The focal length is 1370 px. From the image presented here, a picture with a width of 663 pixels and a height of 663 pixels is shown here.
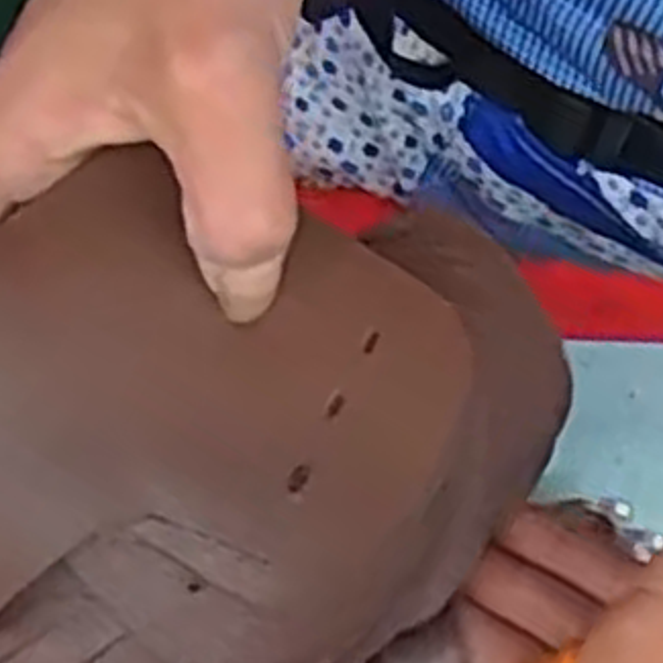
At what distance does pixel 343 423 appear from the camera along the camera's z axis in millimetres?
287

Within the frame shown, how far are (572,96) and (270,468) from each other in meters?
0.158

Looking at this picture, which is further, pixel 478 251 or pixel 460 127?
pixel 460 127

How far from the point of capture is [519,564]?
0.322 metres

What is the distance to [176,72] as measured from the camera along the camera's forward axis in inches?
10.11

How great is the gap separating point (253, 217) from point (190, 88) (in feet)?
0.089

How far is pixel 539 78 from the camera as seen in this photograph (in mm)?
382

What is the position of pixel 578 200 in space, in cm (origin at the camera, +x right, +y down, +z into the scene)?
(7.5, -4.0, 41.8)

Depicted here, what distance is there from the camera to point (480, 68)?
1.281 feet

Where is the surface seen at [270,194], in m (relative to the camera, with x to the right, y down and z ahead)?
(-0.012, -0.026, 0.261)

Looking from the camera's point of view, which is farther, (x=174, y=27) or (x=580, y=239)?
(x=580, y=239)

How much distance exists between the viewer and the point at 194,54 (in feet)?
0.842

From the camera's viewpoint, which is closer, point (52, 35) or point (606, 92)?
point (52, 35)

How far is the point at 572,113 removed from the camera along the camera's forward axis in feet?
1.282

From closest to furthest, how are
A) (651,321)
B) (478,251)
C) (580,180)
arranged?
(478,251) → (580,180) → (651,321)

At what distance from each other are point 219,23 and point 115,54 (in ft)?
0.076

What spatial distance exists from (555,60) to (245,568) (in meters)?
0.168

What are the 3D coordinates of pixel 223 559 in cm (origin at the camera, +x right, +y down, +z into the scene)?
(-2.2, 4.6, 28.5)

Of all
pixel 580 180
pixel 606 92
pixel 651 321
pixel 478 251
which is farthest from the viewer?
pixel 651 321

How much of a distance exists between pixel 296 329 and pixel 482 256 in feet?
0.208

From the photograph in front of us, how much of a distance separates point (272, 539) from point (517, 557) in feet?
0.221

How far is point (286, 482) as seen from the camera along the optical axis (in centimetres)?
28.4

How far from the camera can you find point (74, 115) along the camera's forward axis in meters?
0.273
